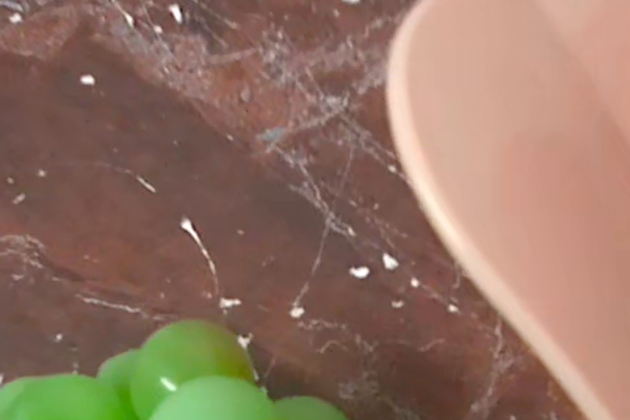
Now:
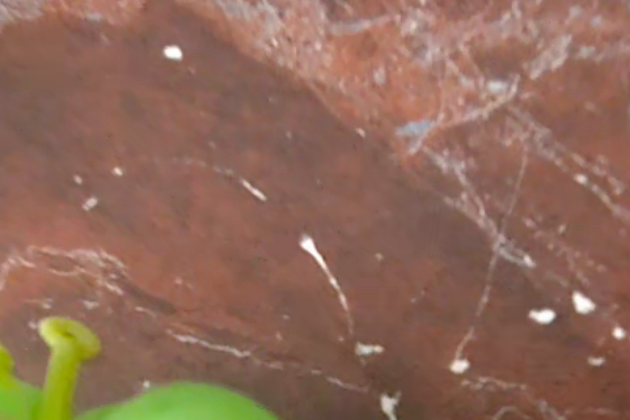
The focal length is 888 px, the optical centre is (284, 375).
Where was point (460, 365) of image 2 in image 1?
[297, 311]
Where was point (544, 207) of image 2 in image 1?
[364, 190]
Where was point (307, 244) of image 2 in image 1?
[186, 224]
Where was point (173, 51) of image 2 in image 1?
[88, 79]
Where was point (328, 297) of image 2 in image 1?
[200, 264]
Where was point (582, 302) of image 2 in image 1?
[389, 261]
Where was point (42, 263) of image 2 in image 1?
out of view
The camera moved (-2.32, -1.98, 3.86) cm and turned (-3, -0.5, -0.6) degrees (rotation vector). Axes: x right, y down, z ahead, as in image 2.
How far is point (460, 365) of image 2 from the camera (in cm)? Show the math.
Match in image 1: (297, 311)
Lens distortion: small
Corrected for the turn = (297, 311) rotated by (3, 0.5, 0.6) degrees = (306, 264)
Parallax in x = 306 - 460 = -154 px
Pixels from centre = 306 - 284 = 22 px
Depth = (focal length · move right - pixels from centre · move ahead) / parallax = (888 · (-2.32) - 22 · 3.86) / (-154) = (-2060.16 - 84.92) / (-154) = -2145.08 / (-154) = 13.9 cm
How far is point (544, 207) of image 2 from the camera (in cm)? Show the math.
Match in image 1: (364, 190)
Lens distortion: small, but non-square pixels can throw off triangulation
Depth ≈ 14.2 cm
